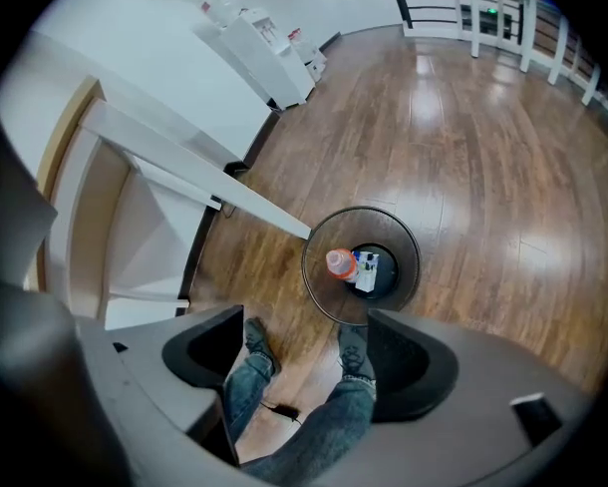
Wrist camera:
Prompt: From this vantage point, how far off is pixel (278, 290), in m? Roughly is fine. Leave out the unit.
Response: 0.68

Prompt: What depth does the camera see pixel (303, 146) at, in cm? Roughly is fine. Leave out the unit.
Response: 81

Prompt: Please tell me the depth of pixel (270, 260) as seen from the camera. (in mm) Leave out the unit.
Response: 739

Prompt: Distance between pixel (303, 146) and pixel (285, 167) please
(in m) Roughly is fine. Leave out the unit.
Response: 0.17

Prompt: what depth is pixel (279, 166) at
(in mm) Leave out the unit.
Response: 874

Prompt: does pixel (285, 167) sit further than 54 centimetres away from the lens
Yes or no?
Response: yes

